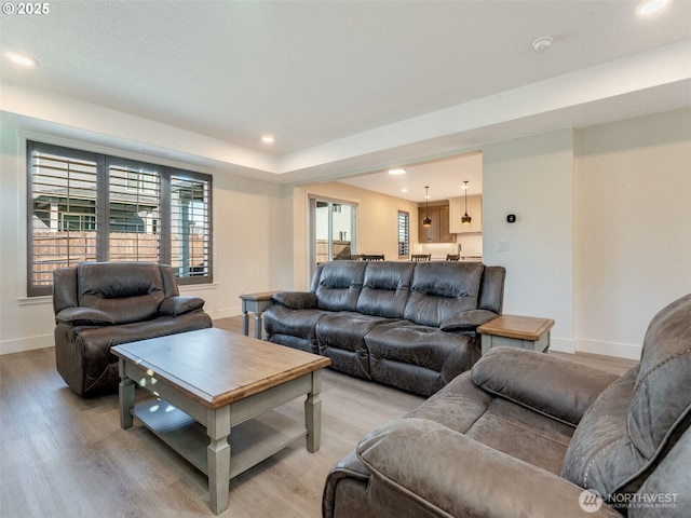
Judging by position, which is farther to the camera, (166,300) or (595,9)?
(166,300)

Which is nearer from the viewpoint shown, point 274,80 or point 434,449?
point 434,449

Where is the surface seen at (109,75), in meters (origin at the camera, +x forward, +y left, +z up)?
(2.97, 2.13, 1.66)

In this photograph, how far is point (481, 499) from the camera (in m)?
0.65

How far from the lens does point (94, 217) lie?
409cm

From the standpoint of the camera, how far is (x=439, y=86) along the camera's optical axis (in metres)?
3.24

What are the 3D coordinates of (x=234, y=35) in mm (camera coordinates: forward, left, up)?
(2445, 824, 1669)

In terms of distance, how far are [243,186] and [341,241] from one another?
8.30 ft

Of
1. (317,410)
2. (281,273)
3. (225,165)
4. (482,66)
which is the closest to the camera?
(317,410)

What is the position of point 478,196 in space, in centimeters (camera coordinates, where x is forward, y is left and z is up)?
(847, -344, 160)

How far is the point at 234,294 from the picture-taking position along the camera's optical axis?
565cm

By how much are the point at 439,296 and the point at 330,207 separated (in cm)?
440

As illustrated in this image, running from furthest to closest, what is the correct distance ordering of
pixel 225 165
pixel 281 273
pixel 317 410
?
pixel 281 273 → pixel 225 165 → pixel 317 410

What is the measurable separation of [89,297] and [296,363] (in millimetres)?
2333

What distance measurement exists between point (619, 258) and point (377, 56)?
318 centimetres

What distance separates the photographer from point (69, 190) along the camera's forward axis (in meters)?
3.92

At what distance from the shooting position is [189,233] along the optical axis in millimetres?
5066

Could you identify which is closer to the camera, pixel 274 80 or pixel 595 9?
pixel 595 9

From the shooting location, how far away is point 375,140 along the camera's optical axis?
4.36m

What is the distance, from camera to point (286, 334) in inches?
127

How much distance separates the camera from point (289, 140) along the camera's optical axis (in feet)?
15.7

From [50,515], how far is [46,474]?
13.5 inches

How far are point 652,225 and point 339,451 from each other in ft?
12.2
